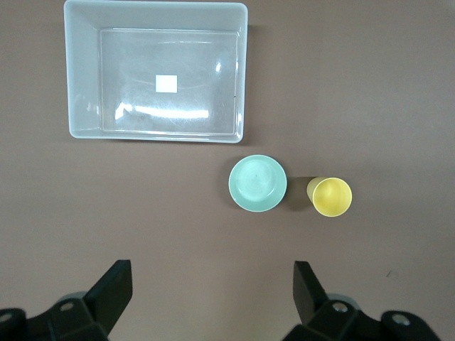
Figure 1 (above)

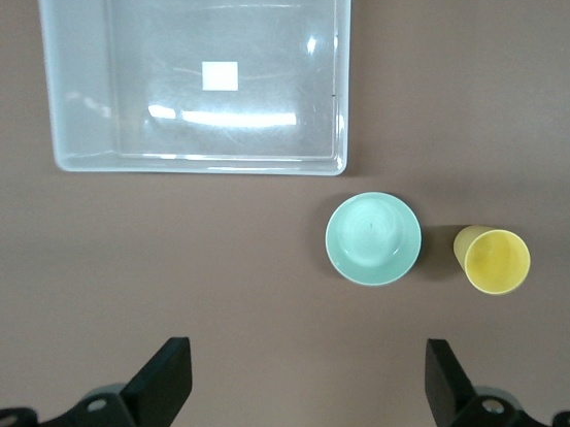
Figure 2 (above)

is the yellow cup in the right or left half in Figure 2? right
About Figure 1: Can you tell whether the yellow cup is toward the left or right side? right
